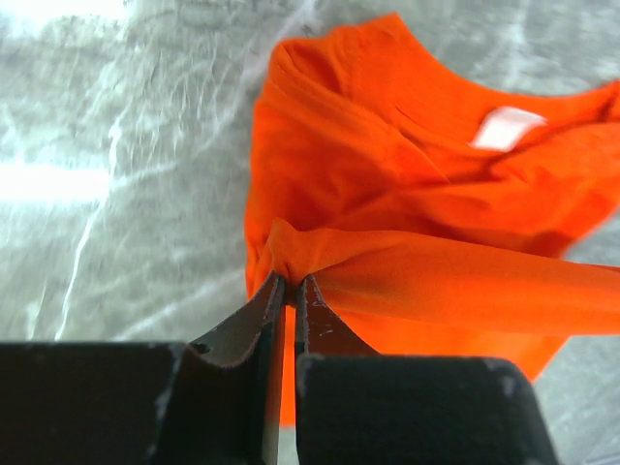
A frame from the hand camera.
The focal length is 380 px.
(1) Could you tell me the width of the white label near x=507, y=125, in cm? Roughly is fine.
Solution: roughly 3 centimetres
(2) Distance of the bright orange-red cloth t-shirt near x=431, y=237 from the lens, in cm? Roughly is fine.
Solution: 17 centimetres.
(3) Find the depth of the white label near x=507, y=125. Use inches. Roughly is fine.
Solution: Looks like 8 inches.
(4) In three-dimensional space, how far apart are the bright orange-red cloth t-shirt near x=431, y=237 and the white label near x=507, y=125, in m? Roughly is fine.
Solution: About 0.08 metres, straight-line.
